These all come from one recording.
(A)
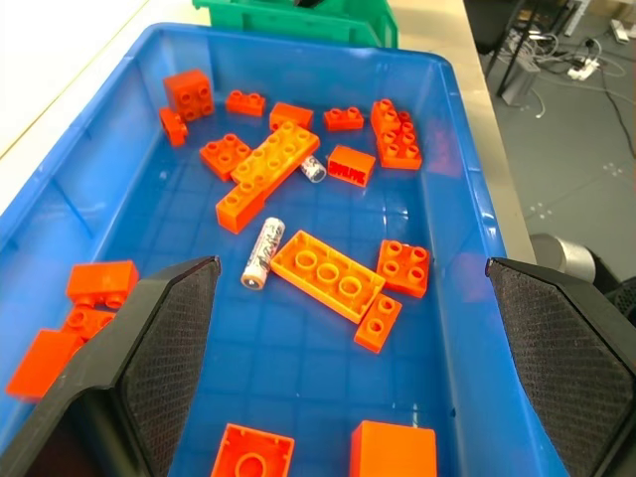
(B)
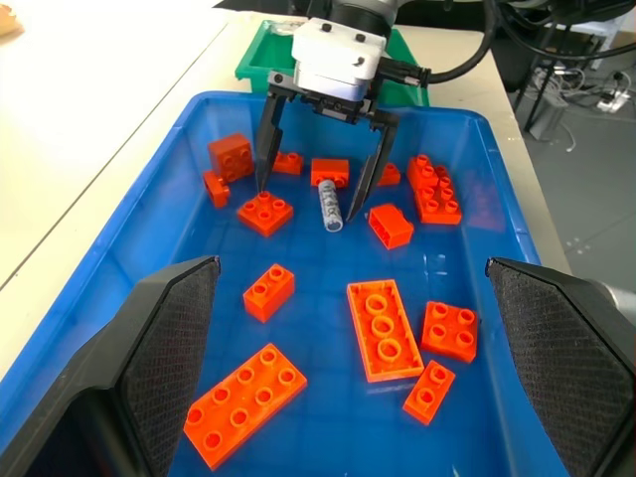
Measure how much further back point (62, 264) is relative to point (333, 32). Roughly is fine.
Approx. 6 cm
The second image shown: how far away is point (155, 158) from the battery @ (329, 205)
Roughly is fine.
Approx. 12 cm
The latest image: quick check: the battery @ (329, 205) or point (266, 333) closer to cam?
Point (266, 333)
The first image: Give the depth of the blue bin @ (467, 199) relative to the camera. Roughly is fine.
Approx. 20 cm
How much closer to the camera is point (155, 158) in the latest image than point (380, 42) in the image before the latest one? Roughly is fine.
6 cm
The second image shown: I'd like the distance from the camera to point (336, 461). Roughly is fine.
Approx. 19 cm
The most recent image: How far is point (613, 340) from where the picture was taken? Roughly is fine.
Approx. 6 cm
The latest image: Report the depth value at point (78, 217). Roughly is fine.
Approx. 31 cm
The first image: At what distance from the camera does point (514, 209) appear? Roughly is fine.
Approx. 27 cm
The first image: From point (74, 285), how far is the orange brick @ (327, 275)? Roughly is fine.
Approx. 13 cm
